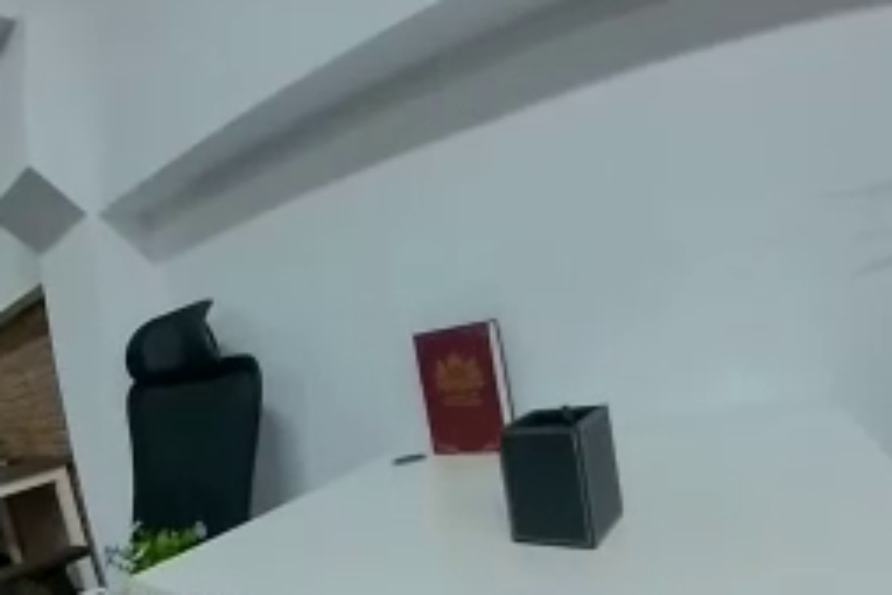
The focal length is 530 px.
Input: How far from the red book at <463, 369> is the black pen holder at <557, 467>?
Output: Around 44.2 cm
